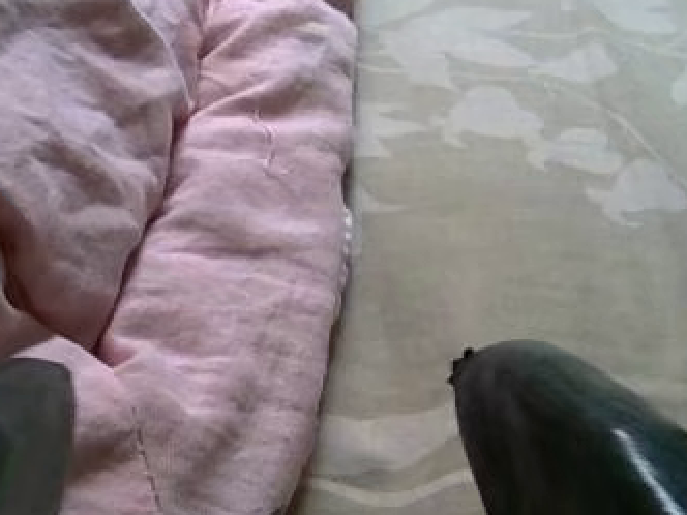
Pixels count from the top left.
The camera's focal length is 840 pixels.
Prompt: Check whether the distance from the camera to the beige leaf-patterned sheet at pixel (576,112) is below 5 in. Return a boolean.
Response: false

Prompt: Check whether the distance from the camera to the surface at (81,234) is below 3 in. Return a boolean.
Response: false

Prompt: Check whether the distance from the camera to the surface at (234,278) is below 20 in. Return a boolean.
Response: true

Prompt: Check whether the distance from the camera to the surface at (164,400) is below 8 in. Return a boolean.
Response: true

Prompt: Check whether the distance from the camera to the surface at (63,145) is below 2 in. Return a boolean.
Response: false

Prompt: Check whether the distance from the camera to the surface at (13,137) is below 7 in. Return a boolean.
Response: true

